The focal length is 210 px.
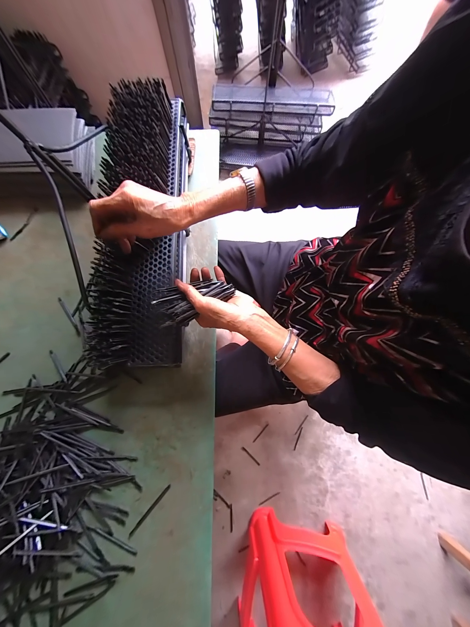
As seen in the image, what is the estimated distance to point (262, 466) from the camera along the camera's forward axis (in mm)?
925

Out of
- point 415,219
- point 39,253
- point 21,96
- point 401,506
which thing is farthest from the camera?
point 401,506

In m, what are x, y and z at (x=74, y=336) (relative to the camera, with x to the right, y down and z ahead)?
(-0.352, 0.050, 0.455)

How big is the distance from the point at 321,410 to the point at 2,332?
658mm

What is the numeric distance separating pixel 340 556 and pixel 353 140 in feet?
3.93

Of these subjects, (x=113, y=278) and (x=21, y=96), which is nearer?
(x=113, y=278)

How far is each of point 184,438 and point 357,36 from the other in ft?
8.24

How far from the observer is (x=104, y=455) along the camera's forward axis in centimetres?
40.2

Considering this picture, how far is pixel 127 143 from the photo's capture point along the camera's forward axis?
40.5 centimetres

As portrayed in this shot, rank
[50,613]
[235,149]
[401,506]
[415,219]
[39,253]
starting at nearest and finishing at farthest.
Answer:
[415,219]
[50,613]
[39,253]
[401,506]
[235,149]

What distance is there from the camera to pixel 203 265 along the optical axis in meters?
0.49

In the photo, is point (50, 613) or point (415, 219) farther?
point (50, 613)

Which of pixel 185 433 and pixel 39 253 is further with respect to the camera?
pixel 39 253

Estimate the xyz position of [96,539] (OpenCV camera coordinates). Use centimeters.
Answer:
(-24.8, 40.5, 37.2)

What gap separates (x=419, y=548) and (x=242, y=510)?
769mm

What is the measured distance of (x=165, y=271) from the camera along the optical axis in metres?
0.40

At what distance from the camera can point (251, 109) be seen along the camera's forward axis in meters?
1.12

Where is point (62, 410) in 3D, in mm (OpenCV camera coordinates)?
(-348, 196, 418)

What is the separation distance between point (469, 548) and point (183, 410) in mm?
1352

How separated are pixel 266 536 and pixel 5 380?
99.8cm

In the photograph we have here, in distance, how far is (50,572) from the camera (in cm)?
36.1

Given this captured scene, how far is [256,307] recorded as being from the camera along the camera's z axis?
1.028 ft

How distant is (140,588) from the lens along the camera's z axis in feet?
1.17
